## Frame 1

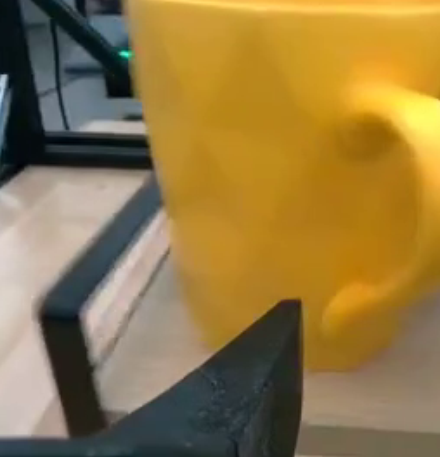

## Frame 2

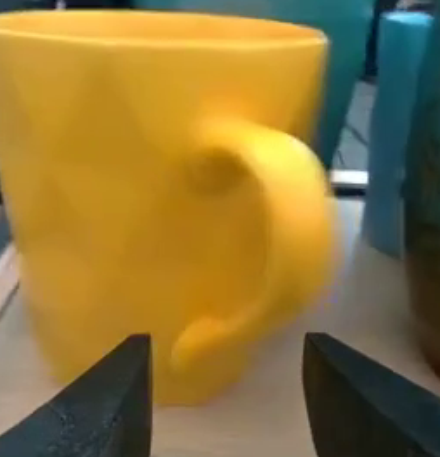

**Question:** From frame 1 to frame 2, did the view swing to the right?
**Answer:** yes

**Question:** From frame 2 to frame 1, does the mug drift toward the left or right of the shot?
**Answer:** right

